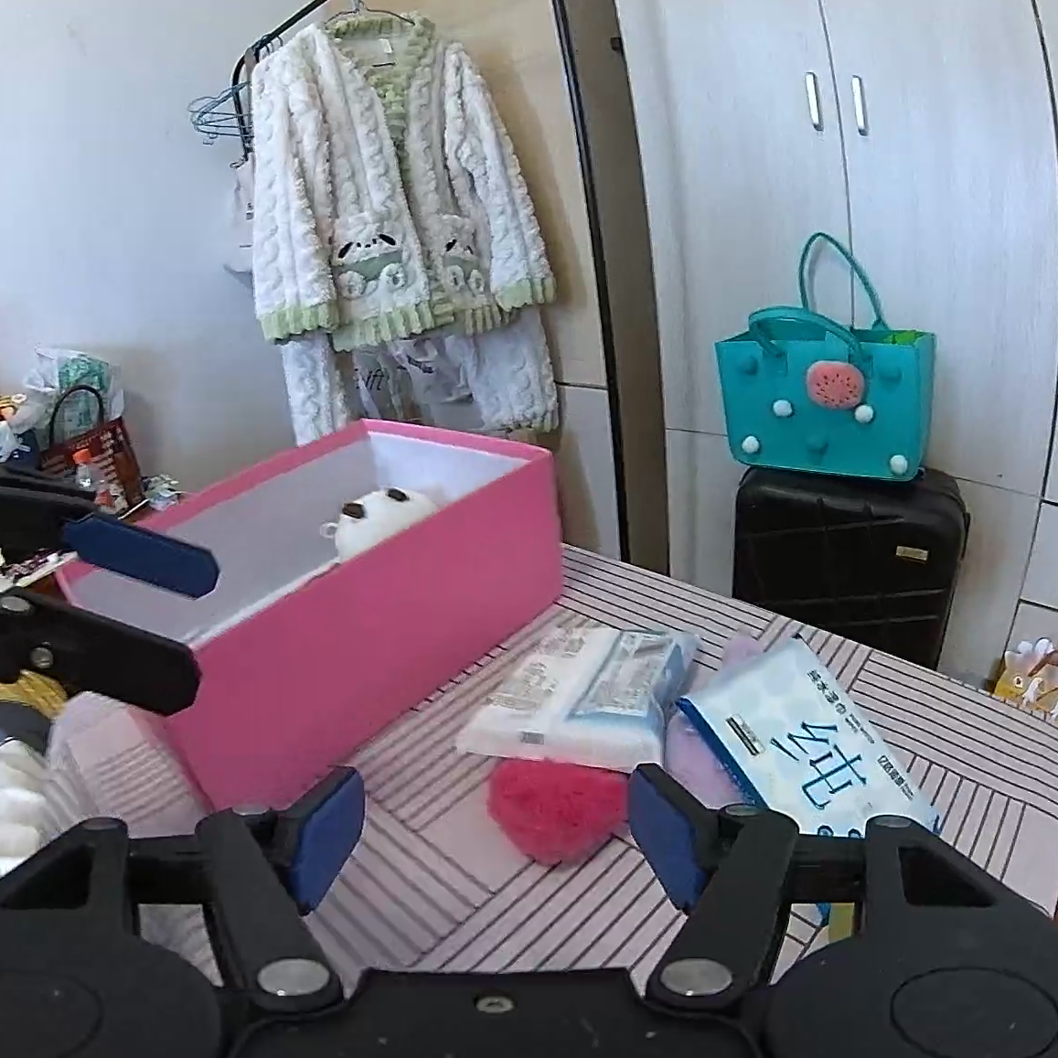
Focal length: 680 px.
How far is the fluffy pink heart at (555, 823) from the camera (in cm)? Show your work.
Real size ≈ 4.7 cm
Edge pixels: (553, 866), (559, 762)
Apparent size = √((559 - 553)² + (866 - 762)²) = 104 px
Distance = focal length × real size / apparent size = 680 × 4.7 / 104 = 30.7 cm
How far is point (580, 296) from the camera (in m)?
1.27
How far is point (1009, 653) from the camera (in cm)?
95.7
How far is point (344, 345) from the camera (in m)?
1.10
